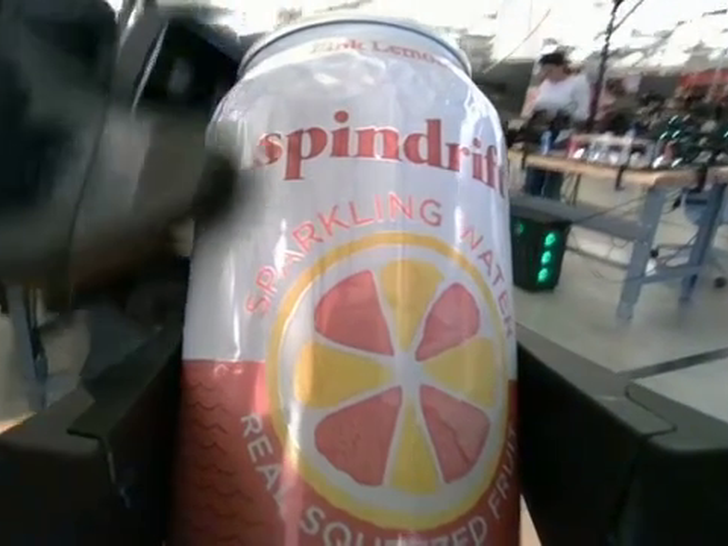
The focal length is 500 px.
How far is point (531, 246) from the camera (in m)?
3.139
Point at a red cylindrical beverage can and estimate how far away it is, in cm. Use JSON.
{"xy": [348, 426], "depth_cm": 7.3}
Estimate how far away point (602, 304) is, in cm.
291.9
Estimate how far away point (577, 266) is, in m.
3.520
